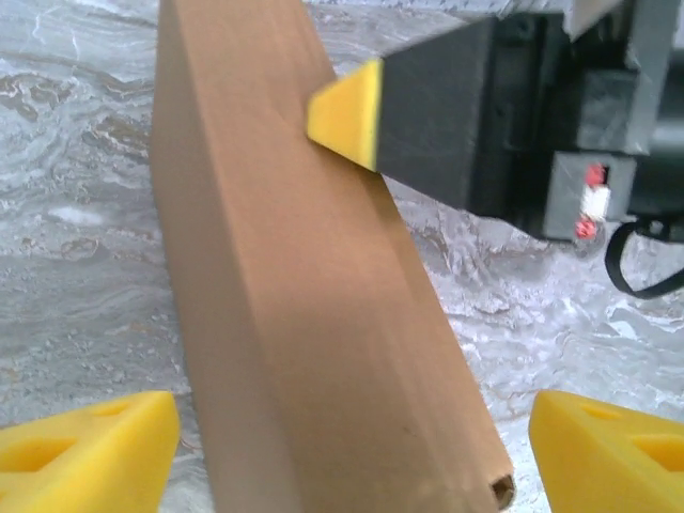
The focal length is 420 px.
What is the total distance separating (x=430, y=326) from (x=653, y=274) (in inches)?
19.06

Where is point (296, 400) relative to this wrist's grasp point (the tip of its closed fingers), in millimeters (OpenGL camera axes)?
(-17, -8, -33)

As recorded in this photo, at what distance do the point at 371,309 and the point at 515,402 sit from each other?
0.259 m

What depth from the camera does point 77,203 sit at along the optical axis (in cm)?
29.4

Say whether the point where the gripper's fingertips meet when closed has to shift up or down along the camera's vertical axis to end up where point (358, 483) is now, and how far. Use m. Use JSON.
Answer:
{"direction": "down", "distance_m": 0.029}

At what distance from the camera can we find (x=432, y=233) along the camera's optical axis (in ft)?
1.310

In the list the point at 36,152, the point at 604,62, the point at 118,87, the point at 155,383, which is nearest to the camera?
the point at 604,62

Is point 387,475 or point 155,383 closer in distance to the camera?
point 387,475

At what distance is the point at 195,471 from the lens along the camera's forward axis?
24.3 centimetres

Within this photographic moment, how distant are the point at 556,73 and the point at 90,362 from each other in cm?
27.9

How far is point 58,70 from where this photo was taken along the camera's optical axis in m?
0.342

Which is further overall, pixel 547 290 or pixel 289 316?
pixel 547 290

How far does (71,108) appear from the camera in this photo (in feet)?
1.077

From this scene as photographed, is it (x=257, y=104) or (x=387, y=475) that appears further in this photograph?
(x=257, y=104)

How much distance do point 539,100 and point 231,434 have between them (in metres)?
0.173

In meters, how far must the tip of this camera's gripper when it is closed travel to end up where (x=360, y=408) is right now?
0.036

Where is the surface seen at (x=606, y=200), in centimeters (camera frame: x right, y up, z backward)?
(6.9, 1.5, -11.1)

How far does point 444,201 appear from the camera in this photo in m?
0.137

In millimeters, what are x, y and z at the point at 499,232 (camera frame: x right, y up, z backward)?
(158, 26, -433)

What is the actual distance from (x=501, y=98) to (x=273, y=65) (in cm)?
9.4

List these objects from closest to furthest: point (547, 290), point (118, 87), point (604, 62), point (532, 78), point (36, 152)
point (604, 62) < point (532, 78) < point (36, 152) < point (118, 87) < point (547, 290)

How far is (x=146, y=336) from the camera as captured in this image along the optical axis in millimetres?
269

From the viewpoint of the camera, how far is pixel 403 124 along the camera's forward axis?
5.29 inches

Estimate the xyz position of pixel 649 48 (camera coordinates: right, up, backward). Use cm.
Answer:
(7.2, 4.9, -9.8)

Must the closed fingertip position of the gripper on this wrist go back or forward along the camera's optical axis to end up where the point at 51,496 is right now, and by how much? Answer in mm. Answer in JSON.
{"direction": "back", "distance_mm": 37}

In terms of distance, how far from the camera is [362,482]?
117mm

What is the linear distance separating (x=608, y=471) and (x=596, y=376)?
38.0cm
